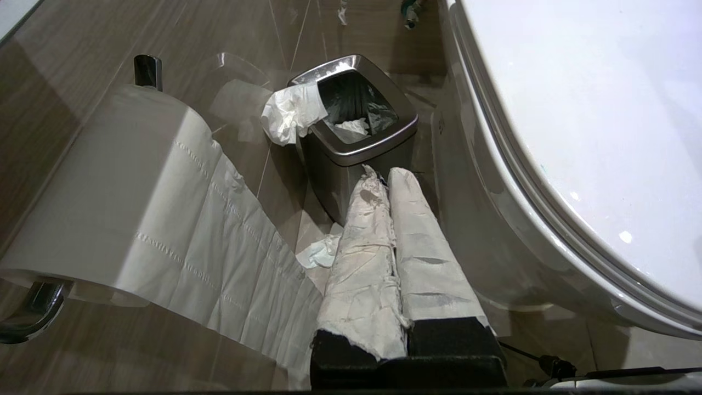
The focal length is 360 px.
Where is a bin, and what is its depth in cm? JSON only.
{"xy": [359, 92], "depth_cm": 70.5}
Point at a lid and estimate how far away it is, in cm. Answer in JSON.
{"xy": [590, 62], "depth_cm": 41.4}
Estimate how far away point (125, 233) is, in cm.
15.7
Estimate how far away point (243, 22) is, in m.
0.460
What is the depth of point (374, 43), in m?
1.004
